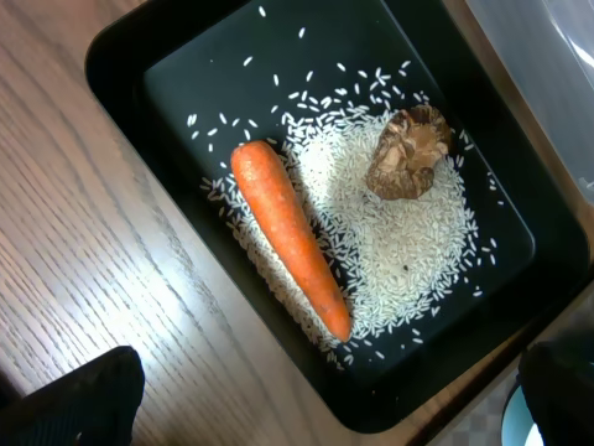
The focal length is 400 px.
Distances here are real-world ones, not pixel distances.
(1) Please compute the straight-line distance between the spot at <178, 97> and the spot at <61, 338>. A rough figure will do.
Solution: My estimate is 17 cm.
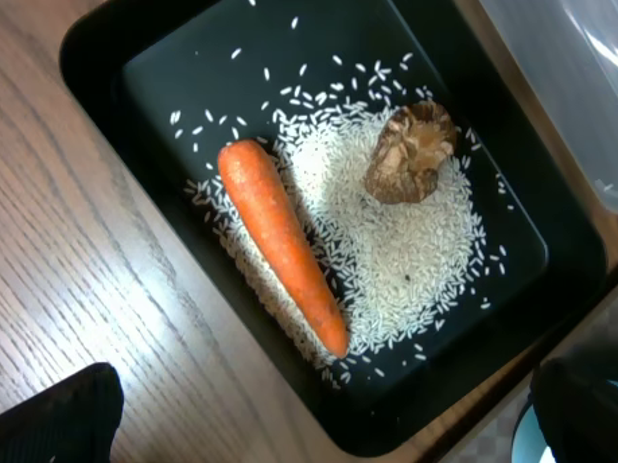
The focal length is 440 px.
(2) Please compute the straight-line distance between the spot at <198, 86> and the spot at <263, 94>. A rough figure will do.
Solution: My estimate is 4 cm.
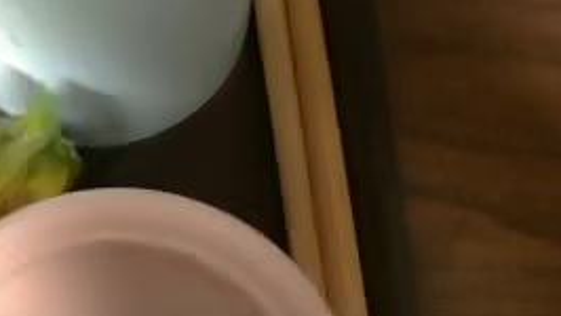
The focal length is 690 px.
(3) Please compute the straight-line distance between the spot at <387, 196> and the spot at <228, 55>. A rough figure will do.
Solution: My estimate is 5 cm.
